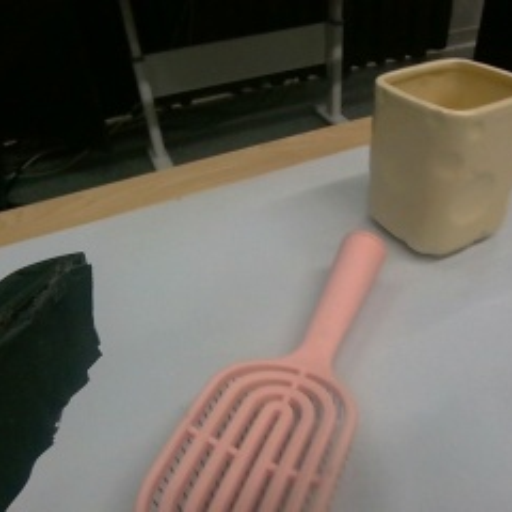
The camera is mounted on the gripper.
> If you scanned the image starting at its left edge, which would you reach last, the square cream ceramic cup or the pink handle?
the square cream ceramic cup
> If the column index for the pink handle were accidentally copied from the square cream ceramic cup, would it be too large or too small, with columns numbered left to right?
too large
